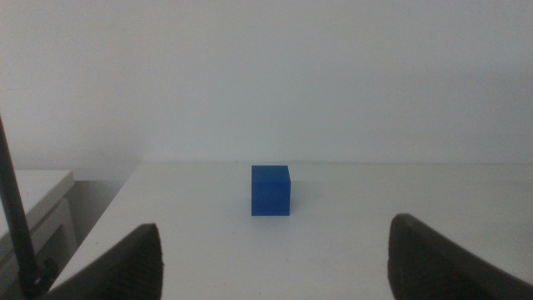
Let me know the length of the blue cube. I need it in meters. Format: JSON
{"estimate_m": 0.068}
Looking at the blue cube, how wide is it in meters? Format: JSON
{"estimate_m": 0.049}
